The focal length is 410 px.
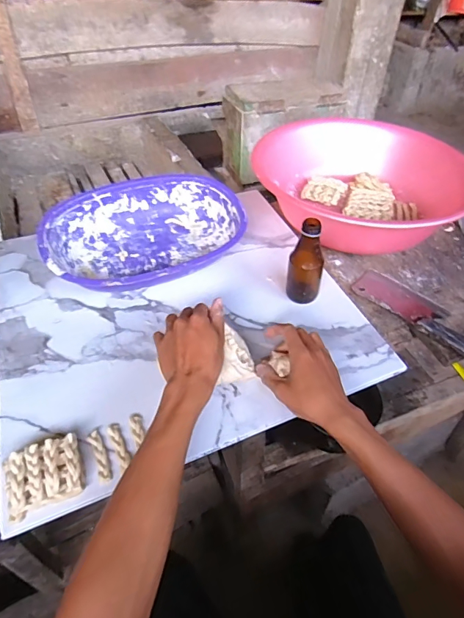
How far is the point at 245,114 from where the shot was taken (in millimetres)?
1068

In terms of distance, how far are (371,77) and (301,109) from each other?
1.05 metres

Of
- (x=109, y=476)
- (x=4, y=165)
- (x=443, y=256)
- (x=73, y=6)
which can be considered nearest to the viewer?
(x=109, y=476)

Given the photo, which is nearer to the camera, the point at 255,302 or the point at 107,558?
the point at 107,558

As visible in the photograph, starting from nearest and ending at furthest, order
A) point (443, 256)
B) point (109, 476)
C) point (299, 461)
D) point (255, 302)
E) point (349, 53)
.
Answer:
point (109, 476) < point (255, 302) < point (443, 256) < point (299, 461) < point (349, 53)

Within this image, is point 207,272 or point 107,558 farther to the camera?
point 207,272

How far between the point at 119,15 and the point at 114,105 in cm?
30.7

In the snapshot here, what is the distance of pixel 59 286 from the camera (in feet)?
2.15

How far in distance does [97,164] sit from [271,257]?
126.4 centimetres

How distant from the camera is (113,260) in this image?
0.68 metres

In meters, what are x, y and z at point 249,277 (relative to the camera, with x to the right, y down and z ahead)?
(0.031, -0.051, 0.663)

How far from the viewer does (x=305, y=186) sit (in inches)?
33.60

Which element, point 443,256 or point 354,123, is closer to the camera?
point 443,256

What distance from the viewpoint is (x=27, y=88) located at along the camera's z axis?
4.891 ft

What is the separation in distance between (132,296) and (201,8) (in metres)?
1.51

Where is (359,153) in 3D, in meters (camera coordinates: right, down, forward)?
(0.292, -0.357, 0.899)

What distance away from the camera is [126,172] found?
66.09 inches

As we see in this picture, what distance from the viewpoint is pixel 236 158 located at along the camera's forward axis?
1169 millimetres

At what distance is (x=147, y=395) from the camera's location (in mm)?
520

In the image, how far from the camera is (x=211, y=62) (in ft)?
5.75

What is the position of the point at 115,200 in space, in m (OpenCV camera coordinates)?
(-0.194, -0.185, 0.702)

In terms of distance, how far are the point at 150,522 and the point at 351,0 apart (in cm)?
211.2

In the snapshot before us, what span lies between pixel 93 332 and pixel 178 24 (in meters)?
1.54
